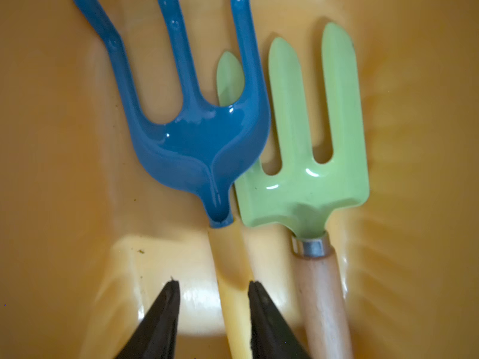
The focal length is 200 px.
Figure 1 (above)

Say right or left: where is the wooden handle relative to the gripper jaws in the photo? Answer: right
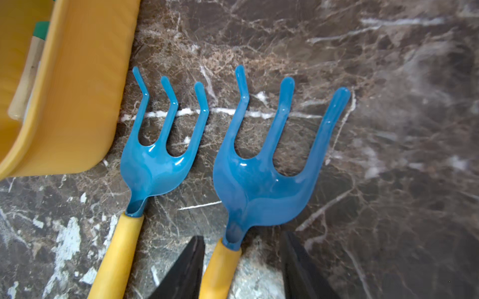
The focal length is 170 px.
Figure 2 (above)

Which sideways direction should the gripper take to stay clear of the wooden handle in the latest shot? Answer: right
